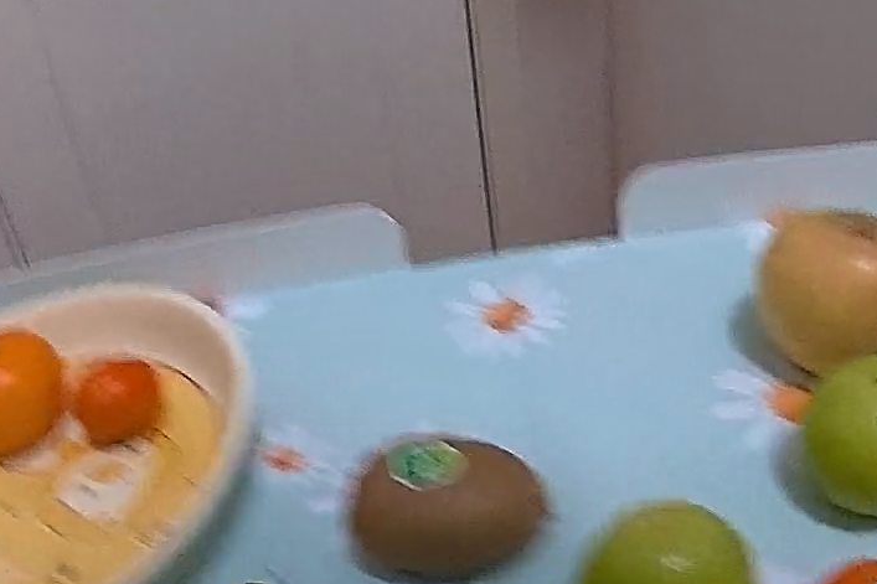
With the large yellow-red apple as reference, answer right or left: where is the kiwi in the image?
left
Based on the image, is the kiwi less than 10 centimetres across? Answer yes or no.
yes
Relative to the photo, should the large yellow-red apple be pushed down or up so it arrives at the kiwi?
down
